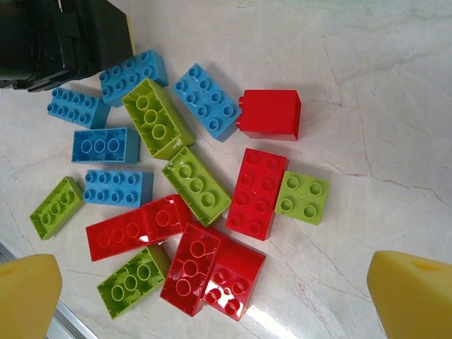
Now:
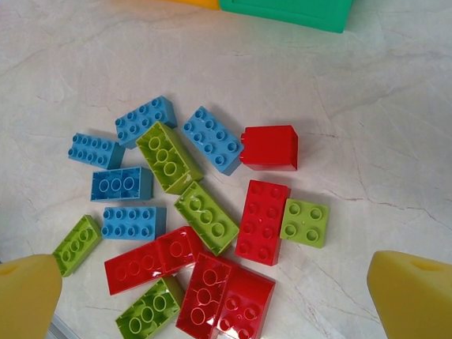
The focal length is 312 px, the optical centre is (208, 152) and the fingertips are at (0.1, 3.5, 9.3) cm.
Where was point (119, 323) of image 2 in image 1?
[101, 290]
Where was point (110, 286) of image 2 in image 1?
[91, 252]
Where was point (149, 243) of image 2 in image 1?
[134, 210]
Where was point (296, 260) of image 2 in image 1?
[289, 235]
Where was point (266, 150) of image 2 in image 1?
[266, 117]
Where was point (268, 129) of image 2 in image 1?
[269, 94]
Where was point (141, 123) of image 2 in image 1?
[129, 79]
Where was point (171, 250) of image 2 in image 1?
[157, 218]
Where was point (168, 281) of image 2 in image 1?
[153, 250]
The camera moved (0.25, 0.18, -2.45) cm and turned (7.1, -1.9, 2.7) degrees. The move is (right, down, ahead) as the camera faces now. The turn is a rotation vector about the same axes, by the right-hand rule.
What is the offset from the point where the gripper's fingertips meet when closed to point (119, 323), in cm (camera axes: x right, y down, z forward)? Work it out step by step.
Same point in image 1: (101, 290)
Lens distortion: small
With the camera's turn undone = (101, 290) rotated by (-7.1, 1.9, -2.7) degrees = (114, 342)
Shift in y = 342 − 323 = 19 px
Pixels from centre = 342 − 152 = 190 px
Depth = (focal length × move down − pixels from centre × move ahead) / shift = (312 × 0.18 − 190 × (-2.45)) / 19 = (56.16 − (-465.5)) / 19 = 521.66 / 19 = 27.5 cm
Right of the camera ≈ -7.9 cm
Down from the camera ≈ 15.3 cm
Offset = (right, down, depth) − fingertips = (-7.9, 15.3, 27.5) − (0.1, 3.5, 9.3) = (-8.0, 11.8, 18.2) cm
Between the fingers? no
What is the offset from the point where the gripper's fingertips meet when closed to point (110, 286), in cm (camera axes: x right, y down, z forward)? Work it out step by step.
Same point in image 1: (91, 252)
Lens distortion: small
With the camera's turn undone = (91, 252) rotated by (-7.1, 1.9, -2.7) degrees = (103, 301)
Shift in y = 301 − 286 = 15 px
Pixels from centre = 301 − 152 = 149 px
Depth = (focal length × move down − pixels from centre × move ahead) / shift = (312 × 0.18 − 149 × (-2.45)) / 15 = (56.16 − (-365.05)) / 15 = 421.21 / 15 = 28.1 cm
Right of the camera ≈ -8.9 cm
Down from the camera ≈ 12.2 cm
Offset = (right, down, depth) − fingertips = (-8.9, 12.2, 28.1) − (0.1, 3.5, 9.3) = (-9.0, 8.7, 18.8) cm
Between the fingers? no
